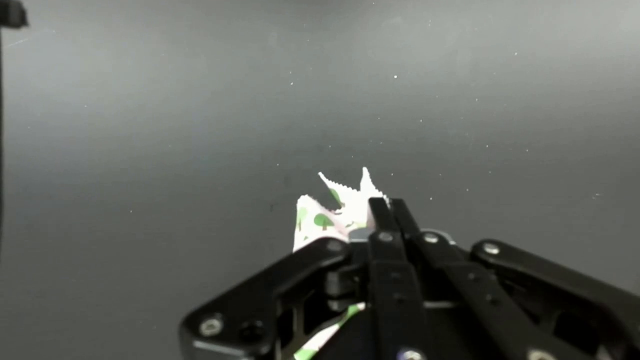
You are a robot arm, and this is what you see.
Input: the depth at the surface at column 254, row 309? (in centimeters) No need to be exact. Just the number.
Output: 9
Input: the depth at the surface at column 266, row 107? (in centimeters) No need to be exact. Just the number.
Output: 43
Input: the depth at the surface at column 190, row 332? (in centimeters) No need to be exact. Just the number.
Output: 8
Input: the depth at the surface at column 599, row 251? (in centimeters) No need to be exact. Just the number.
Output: 46
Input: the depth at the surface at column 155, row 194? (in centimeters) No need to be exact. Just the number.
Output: 44
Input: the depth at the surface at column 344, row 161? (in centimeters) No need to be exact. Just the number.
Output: 44
